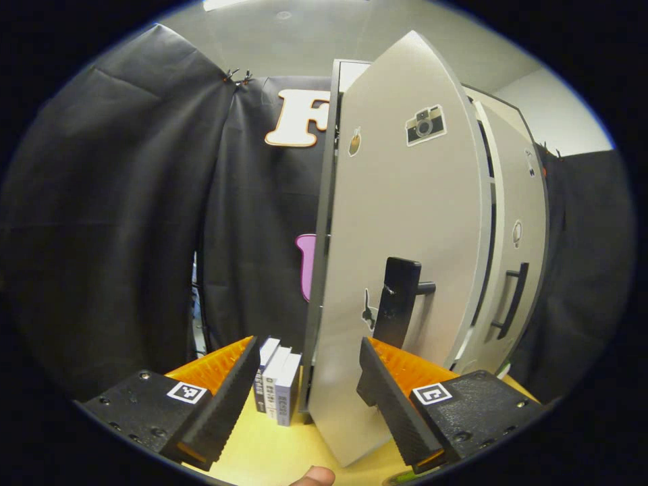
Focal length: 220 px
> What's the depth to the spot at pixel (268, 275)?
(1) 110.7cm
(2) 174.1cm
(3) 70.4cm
(3)
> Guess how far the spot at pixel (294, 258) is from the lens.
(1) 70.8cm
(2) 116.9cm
(1)
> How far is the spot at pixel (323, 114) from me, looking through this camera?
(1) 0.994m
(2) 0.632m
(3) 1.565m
(2)
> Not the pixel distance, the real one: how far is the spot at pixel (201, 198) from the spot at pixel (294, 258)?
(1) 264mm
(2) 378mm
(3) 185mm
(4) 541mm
(2)
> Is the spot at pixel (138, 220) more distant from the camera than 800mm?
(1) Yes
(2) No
(2)
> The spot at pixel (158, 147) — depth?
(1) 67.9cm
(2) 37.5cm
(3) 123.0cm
(2)
